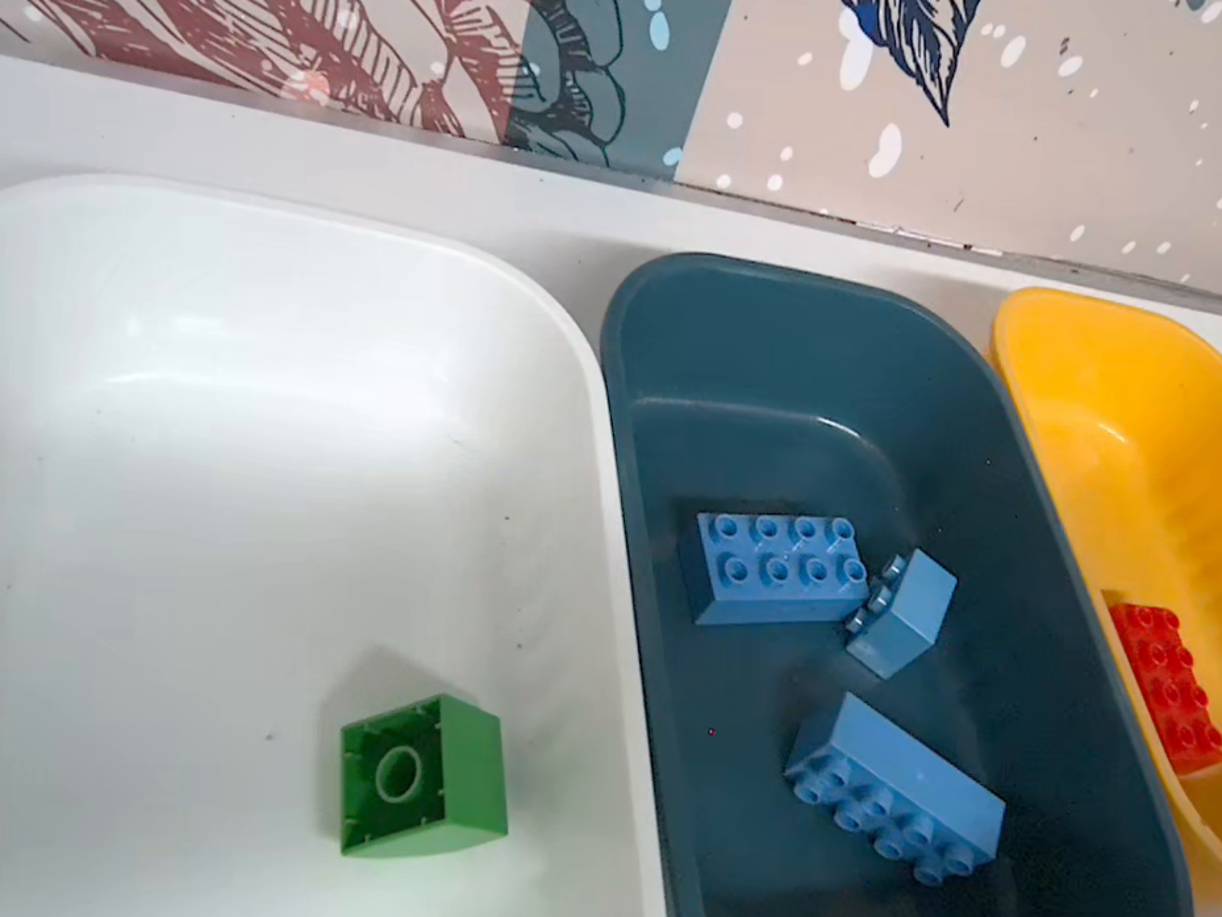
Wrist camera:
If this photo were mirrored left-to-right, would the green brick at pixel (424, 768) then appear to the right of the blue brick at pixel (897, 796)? Yes.
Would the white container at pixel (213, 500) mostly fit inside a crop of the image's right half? No.
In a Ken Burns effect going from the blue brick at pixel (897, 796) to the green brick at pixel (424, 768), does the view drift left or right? Left.
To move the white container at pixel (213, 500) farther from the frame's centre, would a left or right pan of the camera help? Right.
